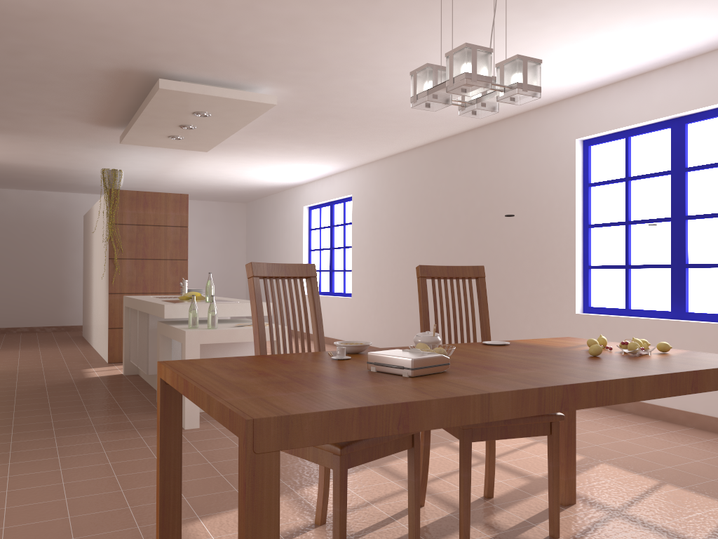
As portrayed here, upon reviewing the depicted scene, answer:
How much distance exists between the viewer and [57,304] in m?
11.1

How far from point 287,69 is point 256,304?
2690mm

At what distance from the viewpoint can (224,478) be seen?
10.1 feet

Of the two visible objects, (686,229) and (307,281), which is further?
(686,229)

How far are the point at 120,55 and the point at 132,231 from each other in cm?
336

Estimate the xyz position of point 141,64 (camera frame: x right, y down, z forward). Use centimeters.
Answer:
(-154, -145, 440)

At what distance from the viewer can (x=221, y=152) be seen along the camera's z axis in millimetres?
7523

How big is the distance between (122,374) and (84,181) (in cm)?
472

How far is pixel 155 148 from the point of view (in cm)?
729

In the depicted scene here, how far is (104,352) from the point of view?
742 centimetres

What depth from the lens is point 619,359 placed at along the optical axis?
204cm

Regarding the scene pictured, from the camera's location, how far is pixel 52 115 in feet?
19.0

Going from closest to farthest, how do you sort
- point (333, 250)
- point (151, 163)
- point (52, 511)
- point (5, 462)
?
point (52, 511) < point (5, 462) < point (151, 163) < point (333, 250)

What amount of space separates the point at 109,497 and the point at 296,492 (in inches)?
33.1

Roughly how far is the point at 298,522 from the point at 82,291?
10.0m

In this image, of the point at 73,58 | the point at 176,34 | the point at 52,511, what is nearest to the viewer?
the point at 52,511

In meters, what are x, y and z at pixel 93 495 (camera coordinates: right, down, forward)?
(-1.22, 1.04, 2.85)

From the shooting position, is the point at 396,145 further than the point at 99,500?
Yes

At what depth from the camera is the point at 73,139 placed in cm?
681

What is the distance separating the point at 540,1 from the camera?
3.37 metres

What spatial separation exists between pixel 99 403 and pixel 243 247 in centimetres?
799

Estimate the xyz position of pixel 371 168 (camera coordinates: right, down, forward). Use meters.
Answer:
(0.16, -1.32, 8.15)

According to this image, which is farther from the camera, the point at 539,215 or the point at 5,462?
the point at 539,215
